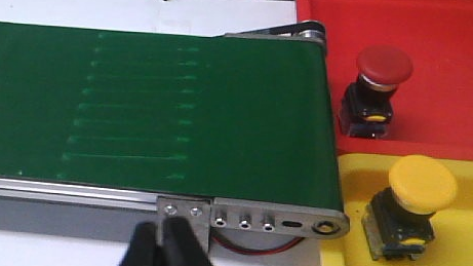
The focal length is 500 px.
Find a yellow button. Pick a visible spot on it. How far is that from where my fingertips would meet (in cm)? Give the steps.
Where the fingertips would meet: pixel (167, 259), depth ≈ 11.7 cm
Yellow button: pixel (424, 185), depth ≈ 28.8 cm
Forward = object depth - fingertip depth = 28.8 - 11.7 = 17.1 cm
Right of the fingertips ≈ 14.7 cm
Down from the fingertips ≈ 0.4 cm
Total distance = sqrt(forward^2 + right^2 + down^2) = sqrt(17.1^2 + 14.7^2 + 0.4^2) = 22.6 cm
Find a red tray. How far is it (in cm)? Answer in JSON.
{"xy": [424, 7], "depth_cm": 50.7}
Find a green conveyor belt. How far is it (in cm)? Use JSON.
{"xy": [212, 117], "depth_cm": 33.6}
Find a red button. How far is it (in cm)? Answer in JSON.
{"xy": [385, 66], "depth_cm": 35.1}
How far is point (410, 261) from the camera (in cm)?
33.6
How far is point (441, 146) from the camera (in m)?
0.365
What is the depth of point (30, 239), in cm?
35.9
